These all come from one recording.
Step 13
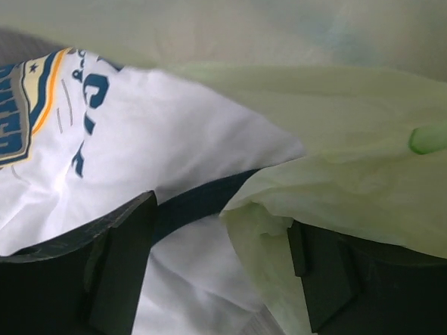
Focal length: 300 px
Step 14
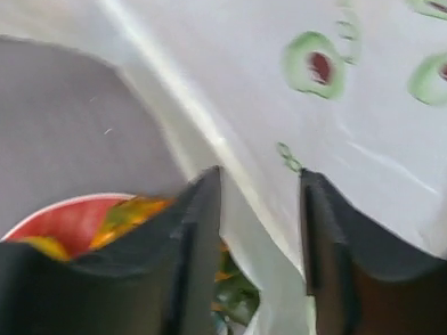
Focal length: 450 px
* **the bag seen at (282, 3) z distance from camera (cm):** 27
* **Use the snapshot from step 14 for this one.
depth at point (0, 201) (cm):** 43
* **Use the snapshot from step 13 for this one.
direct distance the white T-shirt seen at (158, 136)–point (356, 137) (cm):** 9
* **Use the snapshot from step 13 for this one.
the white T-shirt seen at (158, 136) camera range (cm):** 15
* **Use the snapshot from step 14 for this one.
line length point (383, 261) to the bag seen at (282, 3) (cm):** 22
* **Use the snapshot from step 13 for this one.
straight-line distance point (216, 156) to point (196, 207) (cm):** 3
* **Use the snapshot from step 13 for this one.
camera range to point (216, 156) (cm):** 14
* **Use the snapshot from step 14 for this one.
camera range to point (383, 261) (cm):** 7
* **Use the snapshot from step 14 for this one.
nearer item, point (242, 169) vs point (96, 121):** point (242, 169)
